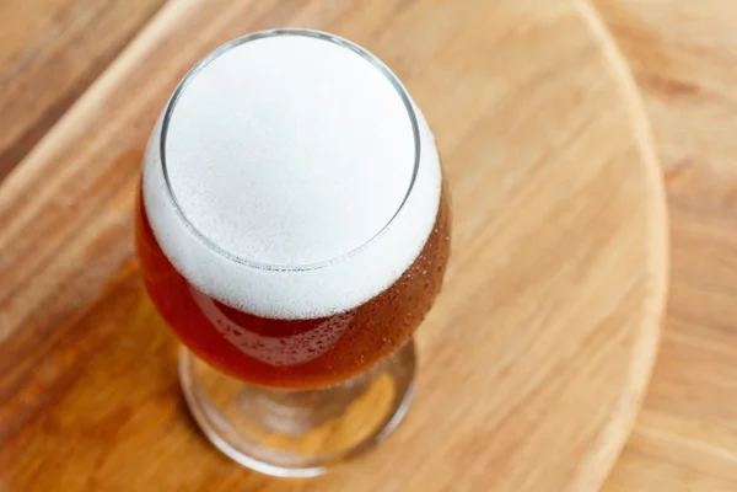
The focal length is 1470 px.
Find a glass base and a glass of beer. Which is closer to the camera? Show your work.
Glass base: pixel (297, 415), depth ≈ 52.6 cm
Glass of beer: pixel (291, 244), depth ≈ 38.0 cm
Comparison: 38.0 < 52.6
Answer: glass of beer
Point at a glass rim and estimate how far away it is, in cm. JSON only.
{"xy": [269, 35], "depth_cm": 41.0}
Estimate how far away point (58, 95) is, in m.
0.604
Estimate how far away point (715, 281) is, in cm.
60.9
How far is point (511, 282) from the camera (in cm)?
51.8
